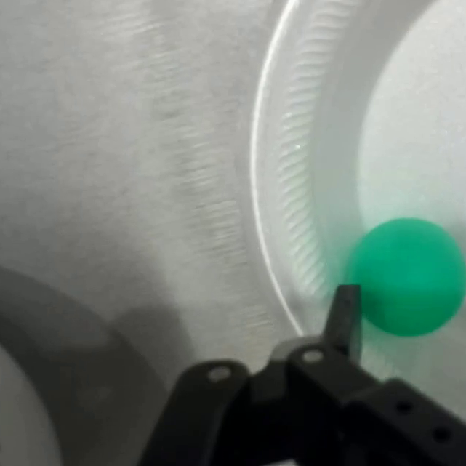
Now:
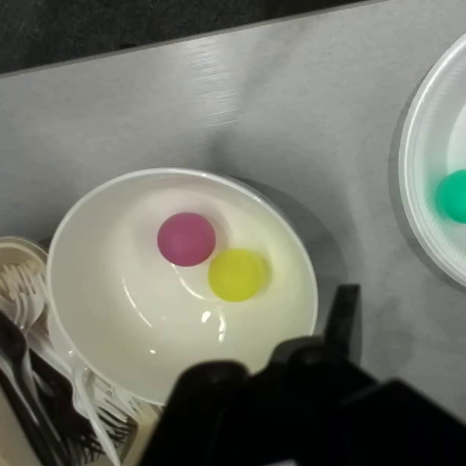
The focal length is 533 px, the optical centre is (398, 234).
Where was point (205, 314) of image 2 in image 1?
out of view
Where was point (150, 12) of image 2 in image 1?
hidden
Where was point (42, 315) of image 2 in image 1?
out of view
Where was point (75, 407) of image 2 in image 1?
out of view
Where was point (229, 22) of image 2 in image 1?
hidden
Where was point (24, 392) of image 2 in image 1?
out of view
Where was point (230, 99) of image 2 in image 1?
out of view
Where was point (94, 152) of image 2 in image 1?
out of view
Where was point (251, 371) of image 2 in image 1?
on the gripper
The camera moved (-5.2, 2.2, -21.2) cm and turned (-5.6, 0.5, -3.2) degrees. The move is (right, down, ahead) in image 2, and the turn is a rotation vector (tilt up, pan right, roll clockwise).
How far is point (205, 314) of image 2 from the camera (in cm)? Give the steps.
In image 1: out of view, so can't triangulate
Estimated depth ≈ 42.5 cm
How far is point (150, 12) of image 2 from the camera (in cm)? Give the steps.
In image 1: hidden, so can't triangulate
Estimated depth ≈ 109.3 cm
